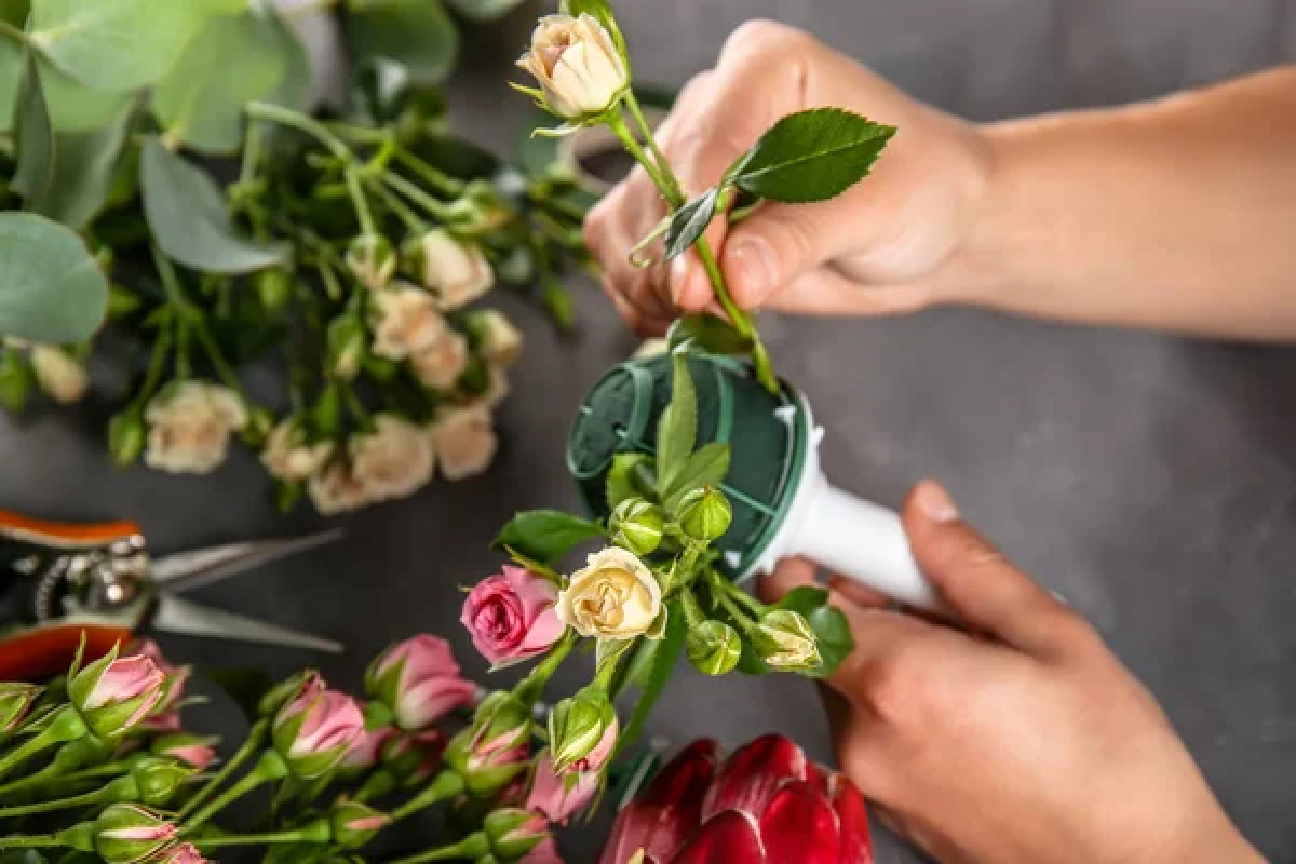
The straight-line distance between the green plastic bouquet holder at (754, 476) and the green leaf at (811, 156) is 11.2 cm.
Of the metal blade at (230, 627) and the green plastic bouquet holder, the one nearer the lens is the green plastic bouquet holder.
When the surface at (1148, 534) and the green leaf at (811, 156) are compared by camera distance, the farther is the surface at (1148, 534).
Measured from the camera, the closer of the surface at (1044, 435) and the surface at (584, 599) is the surface at (584, 599).
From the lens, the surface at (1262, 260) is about 68.8 cm away.
